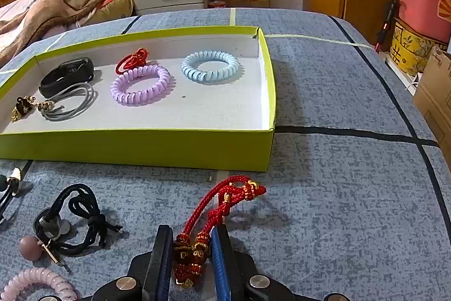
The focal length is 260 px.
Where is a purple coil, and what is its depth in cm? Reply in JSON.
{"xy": [118, 89], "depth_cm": 20.9}
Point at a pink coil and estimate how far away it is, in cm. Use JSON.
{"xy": [39, 274], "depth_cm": 11.6}
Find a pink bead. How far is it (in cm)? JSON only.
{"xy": [29, 246], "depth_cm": 12.5}
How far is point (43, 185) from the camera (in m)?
0.162
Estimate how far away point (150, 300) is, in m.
0.072
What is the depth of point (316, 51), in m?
0.232
